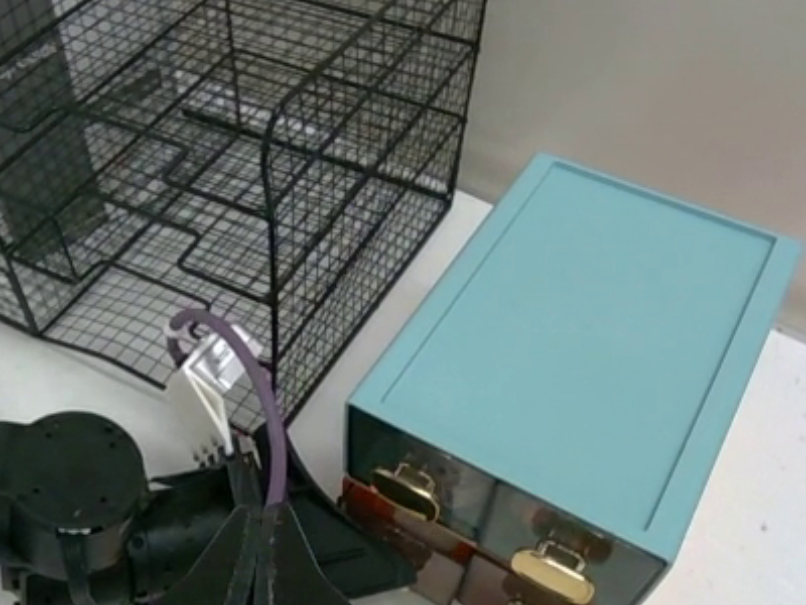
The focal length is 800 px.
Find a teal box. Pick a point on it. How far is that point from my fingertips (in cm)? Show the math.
Where the fingertips would meet: pixel (266, 522), depth ≈ 14.9 cm
Teal box: pixel (547, 408), depth ≈ 38.4 cm
Ahead = object depth − fingertip depth = 38.4 − 14.9 = 23.5 cm
Right of the fingertips ≈ 12.7 cm
Down from the fingertips ≈ -2.4 cm
Total distance = √(ahead² + right² + down²) = √(23.5² + 12.7² + (-2.4)²) = 26.8 cm
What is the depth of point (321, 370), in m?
0.586
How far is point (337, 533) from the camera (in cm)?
42.4
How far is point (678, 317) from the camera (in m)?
0.414
